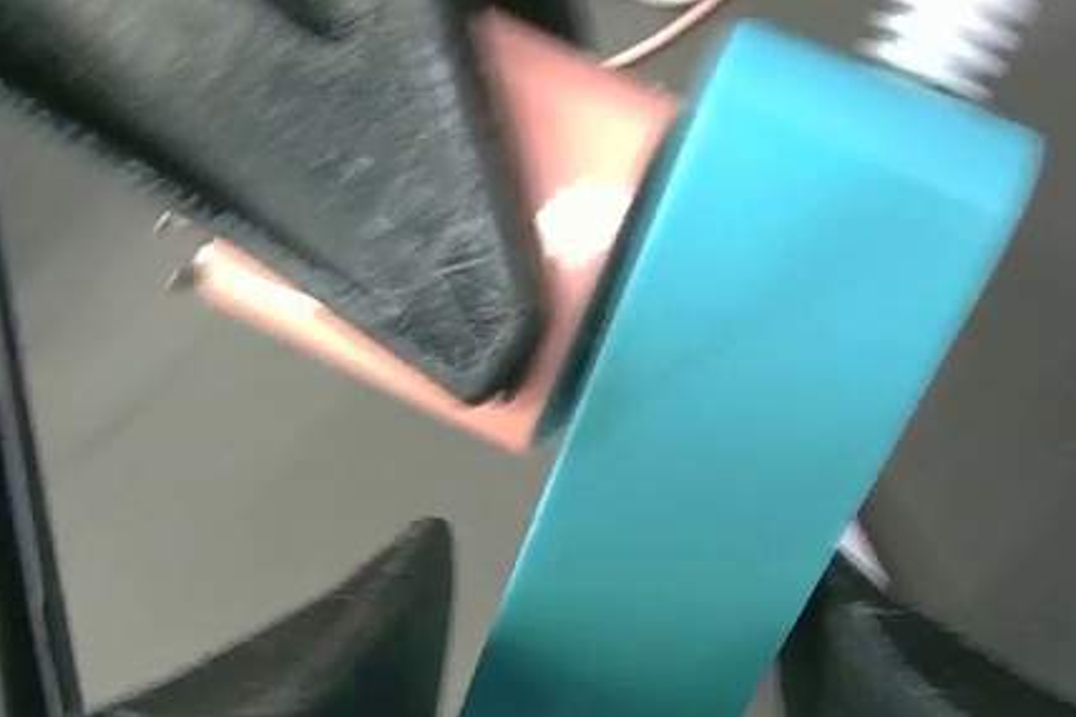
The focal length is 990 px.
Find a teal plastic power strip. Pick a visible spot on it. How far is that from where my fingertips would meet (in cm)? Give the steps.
Where the fingertips would meet: pixel (611, 542), depth: about 14.9 cm
Teal plastic power strip: pixel (833, 205), depth: about 8.5 cm
Ahead = object depth - fingertip depth = 8.5 - 14.9 = -6.4 cm
Right of the fingertips: about 2.1 cm
Down from the fingertips: about -3.8 cm
Total distance = sqrt(ahead^2 + right^2 + down^2) = sqrt((-6.4)^2 + 2.1^2 + (-3.8)^2) = 7.7 cm
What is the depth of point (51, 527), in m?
0.345
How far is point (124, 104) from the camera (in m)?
0.091
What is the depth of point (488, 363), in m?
0.093
